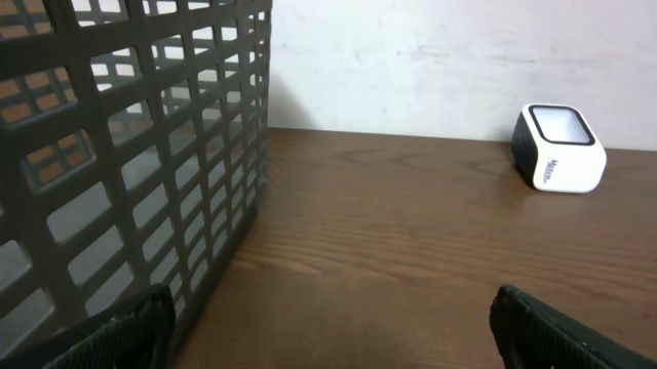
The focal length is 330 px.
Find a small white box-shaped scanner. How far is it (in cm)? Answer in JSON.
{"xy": [559, 157], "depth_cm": 43.5}
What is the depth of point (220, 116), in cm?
23.6
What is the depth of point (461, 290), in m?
0.309
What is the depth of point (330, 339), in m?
0.264
